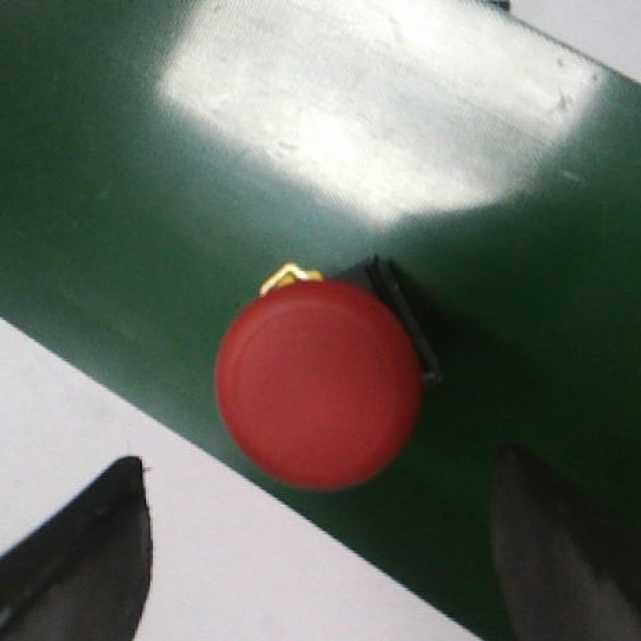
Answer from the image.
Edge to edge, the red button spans 3.9 centimetres.
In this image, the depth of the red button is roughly 12.8 centimetres.
